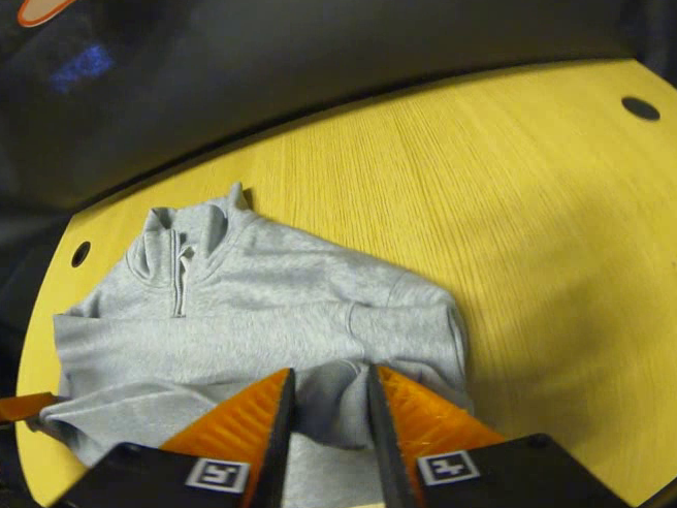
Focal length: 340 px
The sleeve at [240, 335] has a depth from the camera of 249 mm.
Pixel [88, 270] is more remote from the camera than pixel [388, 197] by 112 mm.
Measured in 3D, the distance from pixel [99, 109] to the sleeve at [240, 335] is 321 mm.
